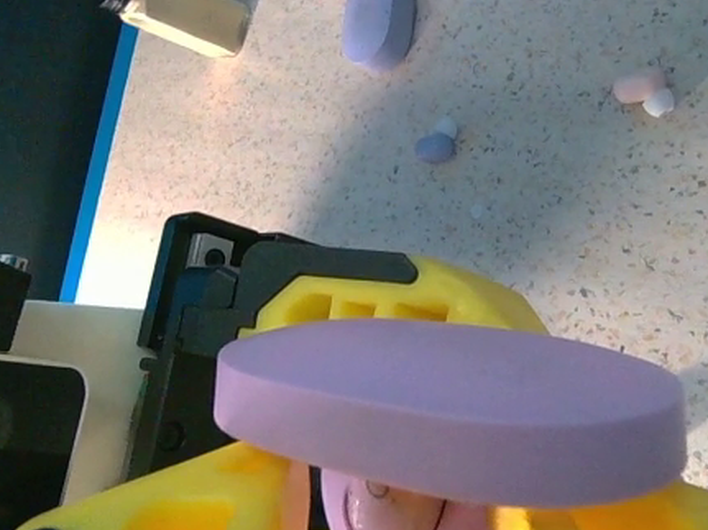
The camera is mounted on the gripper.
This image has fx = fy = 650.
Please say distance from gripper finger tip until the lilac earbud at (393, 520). 0.011 meters.
